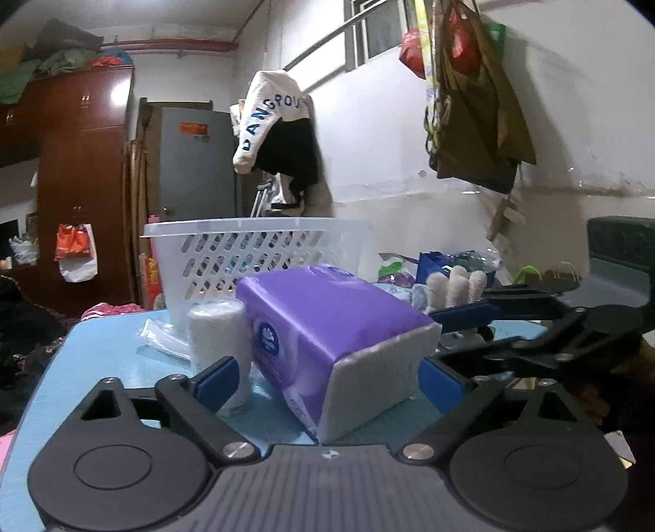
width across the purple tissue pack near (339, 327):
10.7 cm
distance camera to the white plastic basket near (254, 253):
33.5 cm
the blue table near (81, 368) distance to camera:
22.1 cm
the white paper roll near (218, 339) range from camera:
18.4 cm
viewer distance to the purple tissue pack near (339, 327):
16.8 cm
